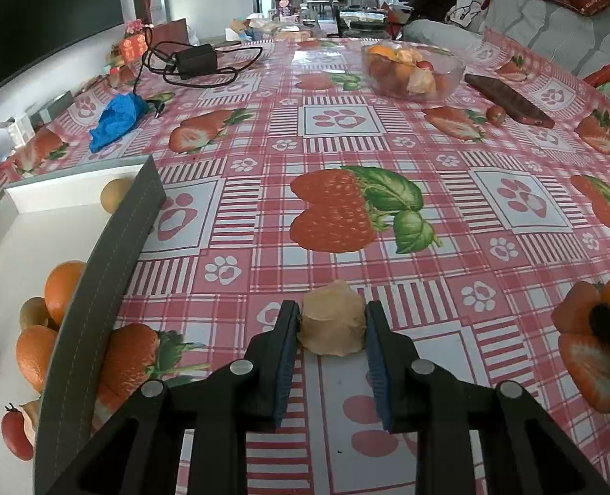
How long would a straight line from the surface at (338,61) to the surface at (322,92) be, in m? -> Approximately 0.153 m.
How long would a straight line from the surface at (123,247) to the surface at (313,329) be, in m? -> Approximately 0.112 m.
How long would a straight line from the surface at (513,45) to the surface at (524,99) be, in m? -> Approximately 0.224 m.
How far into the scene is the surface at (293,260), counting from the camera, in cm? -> 15.2 cm or so.
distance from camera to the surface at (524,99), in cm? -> It's roughly 30.5 cm from the lens.
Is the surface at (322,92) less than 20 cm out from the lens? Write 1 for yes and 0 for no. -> 0
